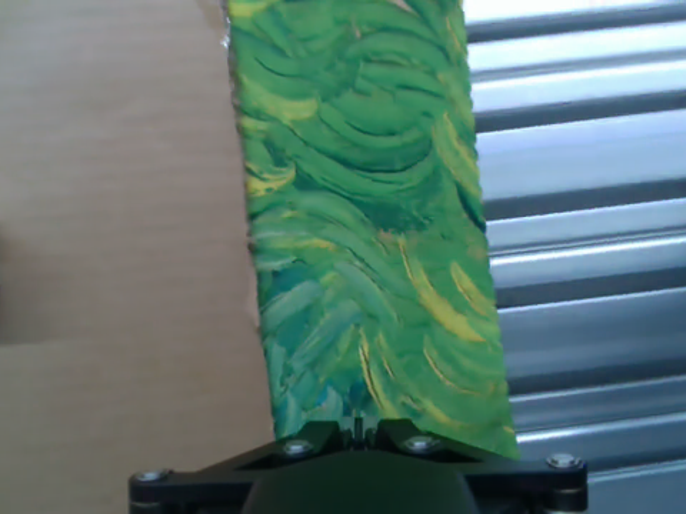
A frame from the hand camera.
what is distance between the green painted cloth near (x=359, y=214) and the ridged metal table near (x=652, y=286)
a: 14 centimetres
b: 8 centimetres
a: 14 centimetres
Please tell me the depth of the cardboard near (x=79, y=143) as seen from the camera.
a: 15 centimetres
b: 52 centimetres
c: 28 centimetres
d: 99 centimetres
c: 28 centimetres
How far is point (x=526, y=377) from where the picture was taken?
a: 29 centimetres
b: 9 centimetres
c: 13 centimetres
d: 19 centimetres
a: 29 centimetres
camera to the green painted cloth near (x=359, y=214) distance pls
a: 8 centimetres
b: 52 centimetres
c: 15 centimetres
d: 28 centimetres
d: 28 centimetres
